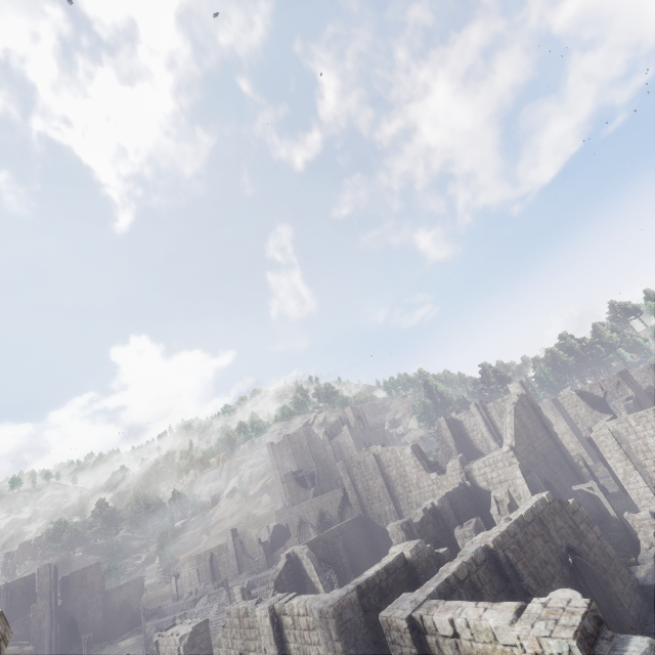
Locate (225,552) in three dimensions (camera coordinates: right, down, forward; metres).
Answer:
(-15.34, 33.85, 49.34)

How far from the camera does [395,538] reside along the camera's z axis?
21781 mm

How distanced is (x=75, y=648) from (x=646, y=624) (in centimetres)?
6865

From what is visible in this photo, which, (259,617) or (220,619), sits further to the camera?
(220,619)

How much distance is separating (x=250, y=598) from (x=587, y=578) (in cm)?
2411

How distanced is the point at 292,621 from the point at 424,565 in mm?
6222

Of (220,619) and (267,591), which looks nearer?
(267,591)

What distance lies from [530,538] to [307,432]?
192 feet

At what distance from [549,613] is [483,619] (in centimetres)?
156

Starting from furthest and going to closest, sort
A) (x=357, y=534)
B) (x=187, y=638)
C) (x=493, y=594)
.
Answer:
(x=357, y=534) > (x=187, y=638) > (x=493, y=594)

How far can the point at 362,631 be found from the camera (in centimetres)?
1190

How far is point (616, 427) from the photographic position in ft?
76.5

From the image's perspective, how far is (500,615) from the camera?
747 cm

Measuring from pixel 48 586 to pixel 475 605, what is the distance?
203 ft

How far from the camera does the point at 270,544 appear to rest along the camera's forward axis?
156ft

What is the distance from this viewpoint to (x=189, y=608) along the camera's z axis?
151ft

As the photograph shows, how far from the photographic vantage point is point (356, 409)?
72.8m

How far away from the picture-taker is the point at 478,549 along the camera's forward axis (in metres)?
12.0

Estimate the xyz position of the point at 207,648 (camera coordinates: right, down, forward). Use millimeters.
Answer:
(-9019, 24064, 24562)

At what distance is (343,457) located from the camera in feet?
210

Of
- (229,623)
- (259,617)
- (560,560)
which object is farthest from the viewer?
(229,623)

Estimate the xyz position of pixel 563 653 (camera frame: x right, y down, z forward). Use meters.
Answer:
(4.39, 6.07, 6.09)

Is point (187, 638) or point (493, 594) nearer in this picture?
point (493, 594)
